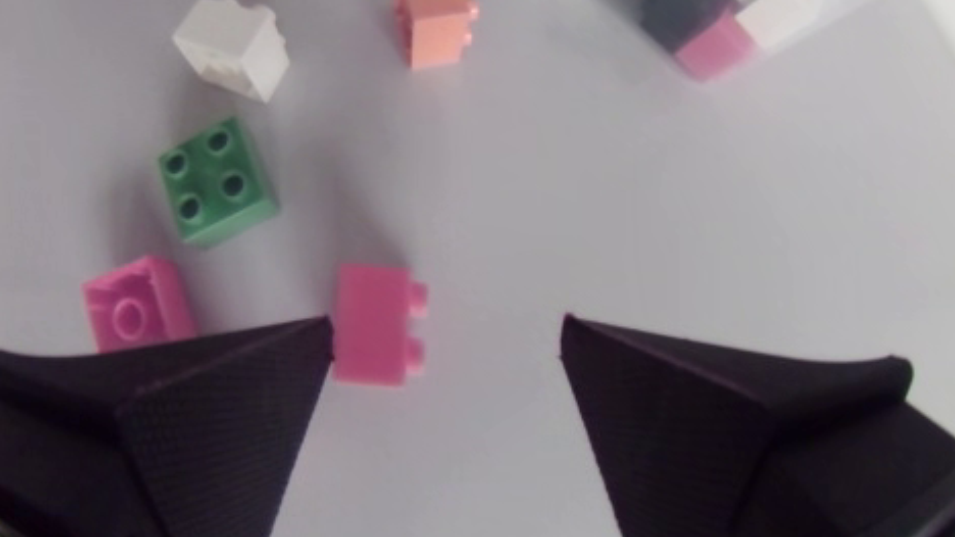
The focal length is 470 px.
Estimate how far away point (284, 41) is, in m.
0.151
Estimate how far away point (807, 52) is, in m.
0.197
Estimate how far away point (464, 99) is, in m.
0.165
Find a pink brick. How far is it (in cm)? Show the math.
Location: (376, 321)
Opposite edges: (375, 385), (383, 265)
Span in pixels = √((383 − 375)² + (385 − 265)²) = 120 px
Real span ≈ 3.1 cm
Depth = focal length × real span ÷ span in pixels = 470 × 3.1 ÷ 120 = 12.1 cm
